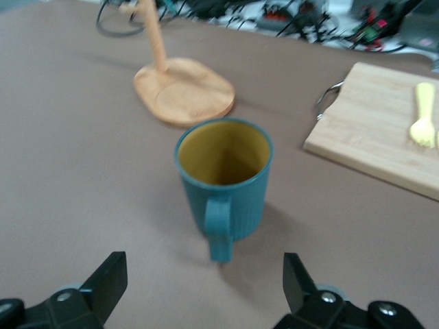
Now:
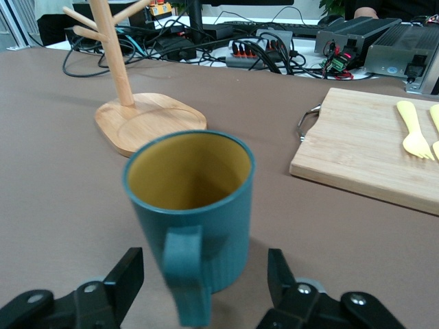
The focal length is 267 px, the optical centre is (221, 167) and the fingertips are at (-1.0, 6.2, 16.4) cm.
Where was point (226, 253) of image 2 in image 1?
[246, 215]
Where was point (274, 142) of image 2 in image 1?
[293, 117]
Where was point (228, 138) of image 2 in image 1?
[254, 127]
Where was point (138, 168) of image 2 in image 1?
[184, 147]
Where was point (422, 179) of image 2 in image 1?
[418, 163]
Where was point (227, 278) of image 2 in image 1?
[245, 231]
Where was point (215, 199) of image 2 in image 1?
[239, 170]
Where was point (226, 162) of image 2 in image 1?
[251, 146]
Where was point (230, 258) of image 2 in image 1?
[248, 219]
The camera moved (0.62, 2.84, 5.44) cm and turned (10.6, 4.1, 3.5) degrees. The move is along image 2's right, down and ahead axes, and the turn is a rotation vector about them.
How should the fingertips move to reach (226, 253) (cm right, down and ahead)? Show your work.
Same point in image 1: (246, 215)
Lens distortion: small, but the parallax is too slight for a reliable depth
Depth ≈ 16.7 cm
Right of the camera = (x - centre x) · depth / focal length = (226 - 221) · 16.7 / 267 = 0.3 cm
Down from the camera = (y - centre y) · depth / focal length = (253 - 167) · 16.7 / 267 = 5.4 cm
From the fingertips = (right, down, depth) - fingertips = (0.3, 5.4, 16.7) - (-1.0, 6.2, 16.4) = (1.3, -0.8, 0.3) cm
Between the fingers? yes
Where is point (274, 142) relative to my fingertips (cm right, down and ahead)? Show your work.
Same point in image 1: (293, 117)
Lens distortion: small
Without the rotation = (293, 117) rotated by (-10.6, -4.1, -3.5) degrees = (270, 164)
Parallax in y = 164 - 142 = 22 px
Pixels from centre = 164 - 167 = -3 px
Depth = (focal length · move down - pixels from centre · move ahead) / parallax = (267 · 2.84 - (-3) · 5.44) / 22 = (758.28 - (-16.32)) / 22 = 774.6 / 22 = 35.2 cm
Right of the camera = (x - centre x) · depth / focal length = (274 - 221) · 35.2 / 267 = 7.0 cm
Down from the camera = (y - centre y) · depth / focal length = (142 - 167) · 35.2 / 267 = -3.3 cm
From the fingertips = (right, down, depth) - fingertips = (7.0, -3.3, 35.2) - (-1.0, 6.2, 16.4) = (8.0, -9.5, 18.8) cm
Between the fingers? no
